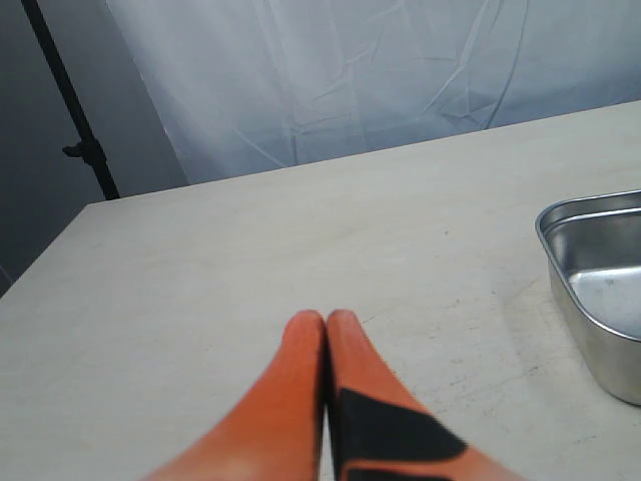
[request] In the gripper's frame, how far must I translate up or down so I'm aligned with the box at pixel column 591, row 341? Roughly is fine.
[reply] down by 10 cm
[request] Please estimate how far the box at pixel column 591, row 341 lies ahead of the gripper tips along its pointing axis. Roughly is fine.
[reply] 15 cm
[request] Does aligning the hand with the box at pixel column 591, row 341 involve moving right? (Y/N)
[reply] Y
